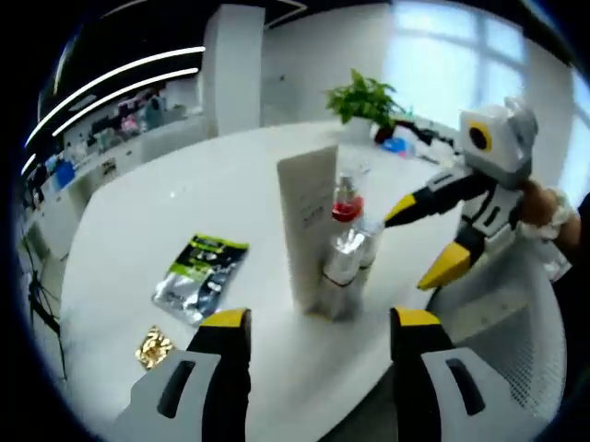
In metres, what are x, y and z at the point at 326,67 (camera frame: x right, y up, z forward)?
(0.176, 2.142, 1.988)

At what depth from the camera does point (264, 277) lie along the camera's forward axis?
263 millimetres

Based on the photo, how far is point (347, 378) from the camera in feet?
0.526

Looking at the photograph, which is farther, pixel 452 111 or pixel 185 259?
pixel 452 111

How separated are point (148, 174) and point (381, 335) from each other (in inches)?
35.49

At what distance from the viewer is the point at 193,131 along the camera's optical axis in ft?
2.960

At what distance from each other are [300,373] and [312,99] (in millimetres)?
2968

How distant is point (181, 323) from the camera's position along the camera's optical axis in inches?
7.41

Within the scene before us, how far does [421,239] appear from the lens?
0.344 m

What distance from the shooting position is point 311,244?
0.153m

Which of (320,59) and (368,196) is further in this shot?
(320,59)

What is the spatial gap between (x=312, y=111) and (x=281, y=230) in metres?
2.737

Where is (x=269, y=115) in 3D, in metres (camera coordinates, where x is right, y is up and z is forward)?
(-0.770, 1.944, 2.967)

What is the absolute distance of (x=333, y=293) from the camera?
0.180 m

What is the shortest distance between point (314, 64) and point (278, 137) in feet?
7.105

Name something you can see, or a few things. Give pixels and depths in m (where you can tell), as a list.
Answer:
- gold packet (153, 345)
- tall white tube (309, 222): 0.140 m
- green-and-silver sachet (202, 276): 0.250 m

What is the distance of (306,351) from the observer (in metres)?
0.186

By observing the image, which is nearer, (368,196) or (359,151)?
(368,196)
